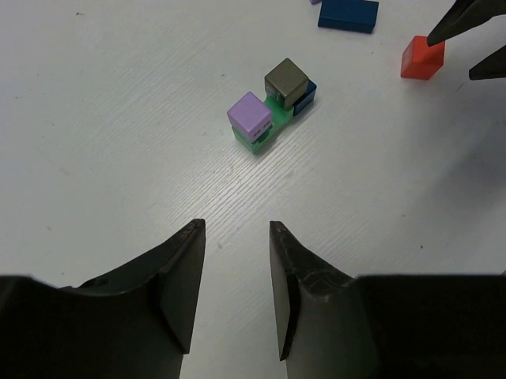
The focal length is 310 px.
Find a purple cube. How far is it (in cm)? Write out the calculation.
Pixel: (250, 116)
Edges: (236, 103), (263, 130)
Apparent size = √((263 - 236)² + (130 - 103)²) = 38 px
Real size ≈ 3.5 cm
Distance from the camera = focal length × real size / apparent size = 310 × 3.5 / 38 = 28.6 cm
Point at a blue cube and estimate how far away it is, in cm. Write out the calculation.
Pixel: (299, 106)
Edges: (294, 115), (314, 84)
Apparent size = √((314 - 294)² + (115 - 84)²) = 37 px
Real size ≈ 3.6 cm
Distance from the camera = focal length × real size / apparent size = 310 × 3.6 / 37 = 30.2 cm
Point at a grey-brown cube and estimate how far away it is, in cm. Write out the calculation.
Pixel: (287, 80)
Edges: (272, 97), (300, 69)
Apparent size = √((300 - 272)² + (97 - 69)²) = 40 px
Real size ≈ 3.5 cm
Distance from the camera = focal length × real size / apparent size = 310 × 3.5 / 40 = 27.1 cm
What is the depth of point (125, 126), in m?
0.348
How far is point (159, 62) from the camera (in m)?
0.356
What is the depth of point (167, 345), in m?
0.085
